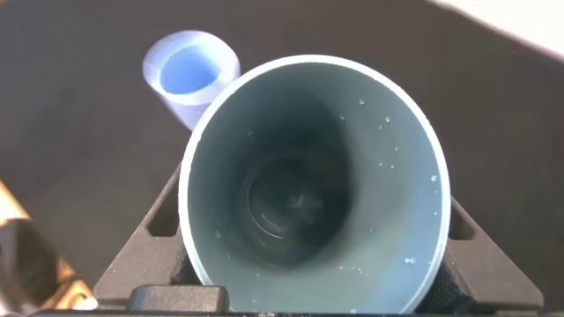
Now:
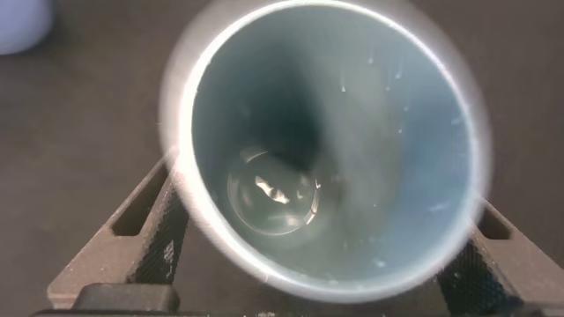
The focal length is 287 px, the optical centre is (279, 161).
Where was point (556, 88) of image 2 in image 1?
[527, 172]
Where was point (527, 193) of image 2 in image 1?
[502, 236]
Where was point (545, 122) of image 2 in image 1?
[517, 193]
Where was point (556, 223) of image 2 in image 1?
[521, 256]
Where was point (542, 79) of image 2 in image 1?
[517, 166]
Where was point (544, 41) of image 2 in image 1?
[519, 142]
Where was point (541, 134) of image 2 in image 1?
[514, 200]
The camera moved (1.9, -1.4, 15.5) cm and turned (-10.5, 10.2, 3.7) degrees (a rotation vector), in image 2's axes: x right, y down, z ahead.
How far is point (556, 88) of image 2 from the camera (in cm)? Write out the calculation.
In image 1: (527, 172)
Lens distortion: small
With the camera's turn undone = (527, 172) rotated by (10.5, -10.2, -3.7) degrees = (450, 108)
Parallax in x = 450 − 556 = -106 px
Pixels from centre = 450 − 279 = 171 px
Depth = (focal length × move right − pixels from centre × move ahead) / parallax = (287 × 1.9 − 171 × 15.5) / (-106) = (545.3 − 2650.5) / (-106) = -2105.2 / (-106) = 19.9 cm
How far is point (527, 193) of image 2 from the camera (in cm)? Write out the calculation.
In image 1: (502, 236)
Lens distortion: small
With the camera's turn undone = (502, 236) rotated by (10.5, -10.2, -3.7) degrees = (427, 166)
Parallax in x = 427 − 527 = -100 px
Pixels from centre = 427 − 279 = 148 px
Depth = (focal length × move right − pixels from centre × move ahead) / parallax = (287 × 1.9 − 148 × 15.5) / (-100) = (545.3 − 2294) / (-100) = -1748.7 / (-100) = 17.5 cm
